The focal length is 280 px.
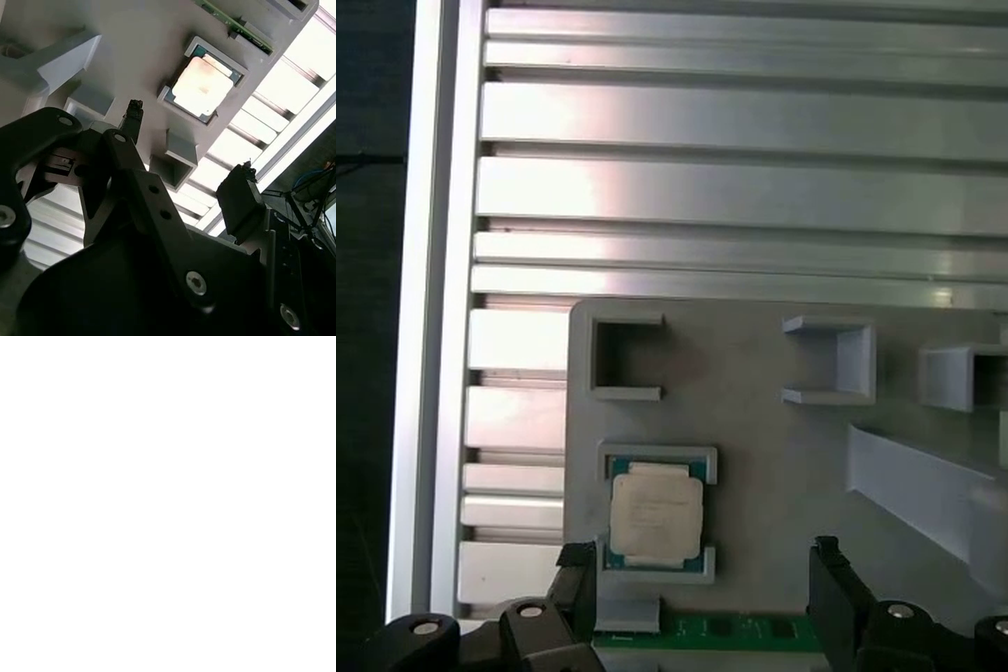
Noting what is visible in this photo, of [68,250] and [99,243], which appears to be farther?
[68,250]

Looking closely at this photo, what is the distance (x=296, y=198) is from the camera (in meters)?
1.327

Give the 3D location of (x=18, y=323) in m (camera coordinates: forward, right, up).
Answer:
(0.051, -0.028, -0.029)

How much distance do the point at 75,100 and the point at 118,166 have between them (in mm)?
154

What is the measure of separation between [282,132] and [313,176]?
42.84 inches

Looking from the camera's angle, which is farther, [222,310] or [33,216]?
[33,216]

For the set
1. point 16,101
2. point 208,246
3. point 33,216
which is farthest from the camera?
point 33,216

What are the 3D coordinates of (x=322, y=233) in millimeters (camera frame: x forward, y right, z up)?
(1084, 607, -256)

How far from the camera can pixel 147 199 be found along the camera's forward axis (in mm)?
81

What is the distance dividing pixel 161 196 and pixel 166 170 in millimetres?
202

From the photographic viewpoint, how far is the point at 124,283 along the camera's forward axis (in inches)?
2.53

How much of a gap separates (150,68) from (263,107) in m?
0.117

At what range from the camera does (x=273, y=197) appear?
128.8cm

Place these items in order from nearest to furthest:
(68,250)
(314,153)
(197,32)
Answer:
(197,32) < (68,250) < (314,153)

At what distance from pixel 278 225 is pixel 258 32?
0.535 ft

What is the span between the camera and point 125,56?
0.798 ft

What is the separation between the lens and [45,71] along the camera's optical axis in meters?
0.145

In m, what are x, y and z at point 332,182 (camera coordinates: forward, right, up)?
(1.088, 0.648, -0.056)

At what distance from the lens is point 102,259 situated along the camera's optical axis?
67 mm

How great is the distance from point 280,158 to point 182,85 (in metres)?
0.142

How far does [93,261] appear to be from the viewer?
0.065 meters

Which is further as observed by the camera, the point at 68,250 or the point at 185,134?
the point at 68,250

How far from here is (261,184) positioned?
0.324 metres
